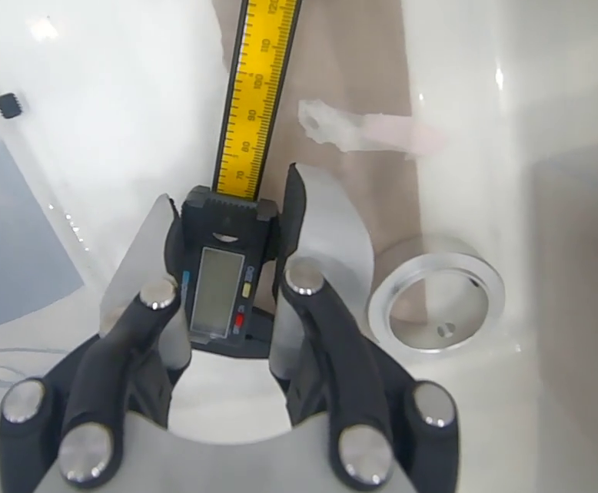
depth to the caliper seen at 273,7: 3.5 inches
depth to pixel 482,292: 6.0 inches
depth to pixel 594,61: 4.9 inches
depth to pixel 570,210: 5.5 inches
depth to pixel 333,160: 5.3 inches
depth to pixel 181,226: 4.3 inches
